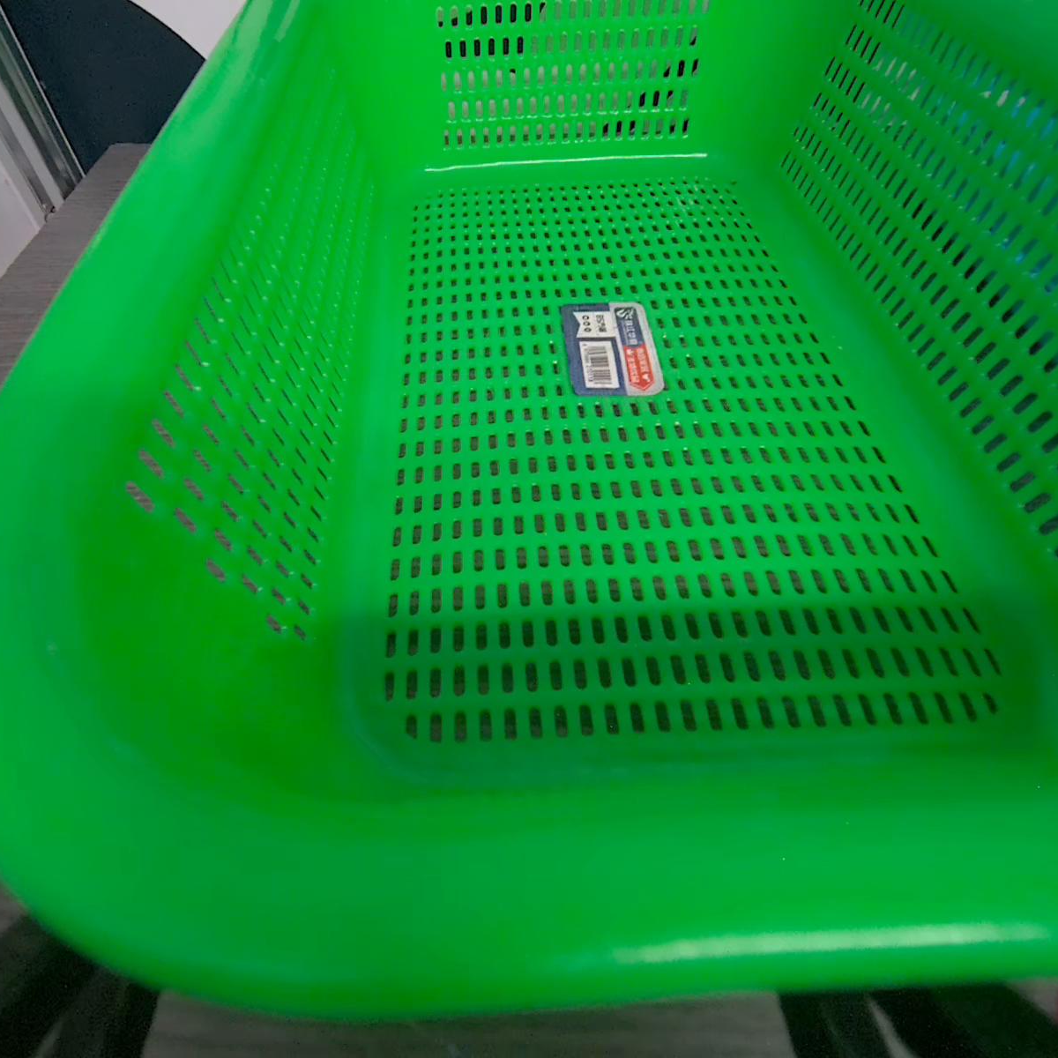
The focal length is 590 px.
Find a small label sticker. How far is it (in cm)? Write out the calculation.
Location: (614, 365)
Edges: (568, 353), (655, 347)
Span in pixels = √((655 − 568)² + (353 − 347)²) = 87 px
Real span ≈ 3.4 cm
Distance from the camera = focal length × real span / span in pixels = 590 × 3.4 / 87 = 23.1 cm
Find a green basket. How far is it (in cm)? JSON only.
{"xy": [443, 689], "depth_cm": 15.4}
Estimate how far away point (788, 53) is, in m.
0.28
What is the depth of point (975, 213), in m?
0.19
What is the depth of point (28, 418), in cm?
8.3
